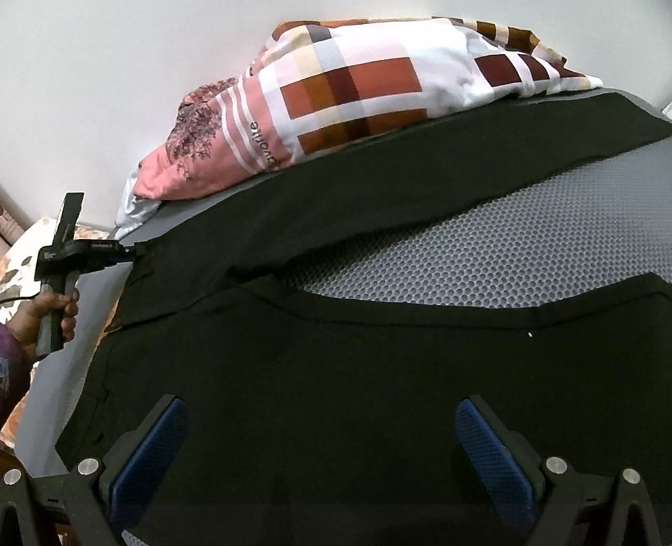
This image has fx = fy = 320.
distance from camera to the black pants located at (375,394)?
7.2 inches

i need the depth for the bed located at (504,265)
8.5 inches

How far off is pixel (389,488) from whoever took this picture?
5.6 inches

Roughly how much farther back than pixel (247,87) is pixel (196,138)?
2.6 inches

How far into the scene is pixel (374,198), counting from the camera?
12.1 inches

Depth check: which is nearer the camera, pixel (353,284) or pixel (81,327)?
pixel (353,284)

